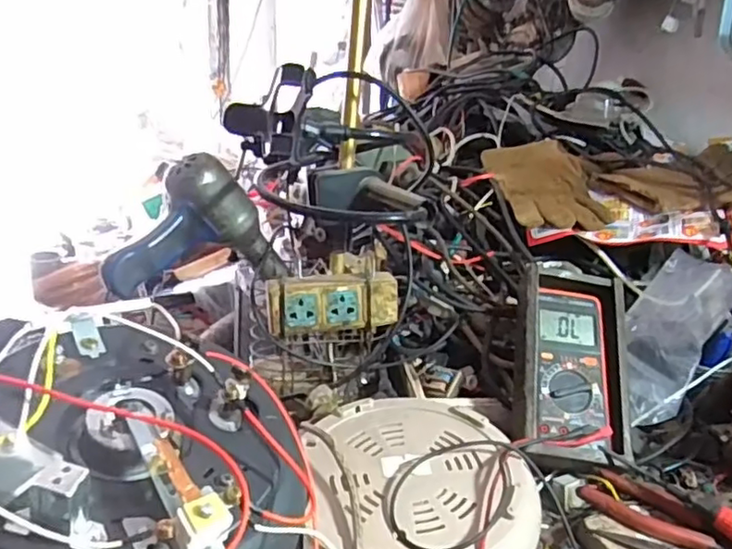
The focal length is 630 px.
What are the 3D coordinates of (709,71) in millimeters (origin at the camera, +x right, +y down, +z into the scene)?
(593, -350, 1036)

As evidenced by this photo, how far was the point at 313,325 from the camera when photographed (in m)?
0.660

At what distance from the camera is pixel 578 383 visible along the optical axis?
2.001 feet

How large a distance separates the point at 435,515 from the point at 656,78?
1.017 metres

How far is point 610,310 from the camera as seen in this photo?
0.650 m

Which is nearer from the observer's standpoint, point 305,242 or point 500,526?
point 500,526

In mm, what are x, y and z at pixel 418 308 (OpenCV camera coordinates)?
(66, 42, 761)

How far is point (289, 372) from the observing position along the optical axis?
71.3 cm

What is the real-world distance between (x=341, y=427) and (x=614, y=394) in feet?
0.892

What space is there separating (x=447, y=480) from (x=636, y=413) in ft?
0.853

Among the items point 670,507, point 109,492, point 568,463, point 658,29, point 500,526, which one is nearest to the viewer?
point 109,492

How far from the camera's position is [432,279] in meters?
0.726

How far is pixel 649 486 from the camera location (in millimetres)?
529

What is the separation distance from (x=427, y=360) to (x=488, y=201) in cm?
27.1

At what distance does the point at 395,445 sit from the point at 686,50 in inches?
36.56

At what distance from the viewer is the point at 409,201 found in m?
0.598

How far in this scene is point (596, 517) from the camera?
0.514 meters

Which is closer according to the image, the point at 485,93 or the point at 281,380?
the point at 281,380

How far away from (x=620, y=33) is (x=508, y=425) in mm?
960

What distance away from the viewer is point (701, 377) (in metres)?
0.651

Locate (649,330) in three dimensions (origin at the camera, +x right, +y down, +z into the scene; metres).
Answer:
(0.320, 0.064, 0.674)

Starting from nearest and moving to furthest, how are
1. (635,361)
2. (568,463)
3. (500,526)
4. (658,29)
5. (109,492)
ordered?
(109,492) < (500,526) < (568,463) < (635,361) < (658,29)
